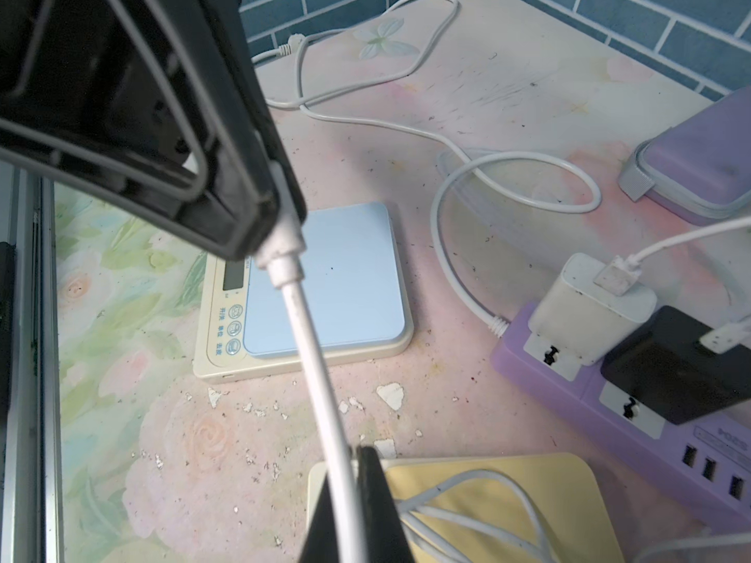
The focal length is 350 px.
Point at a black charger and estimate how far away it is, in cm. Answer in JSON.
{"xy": [685, 380], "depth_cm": 18.8}
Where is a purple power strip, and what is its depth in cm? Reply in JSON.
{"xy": [712, 464], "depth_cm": 19.9}
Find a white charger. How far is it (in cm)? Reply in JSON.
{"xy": [581, 320], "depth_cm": 21.1}
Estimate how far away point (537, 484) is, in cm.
20.0
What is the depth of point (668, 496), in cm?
21.8
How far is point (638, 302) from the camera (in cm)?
19.2
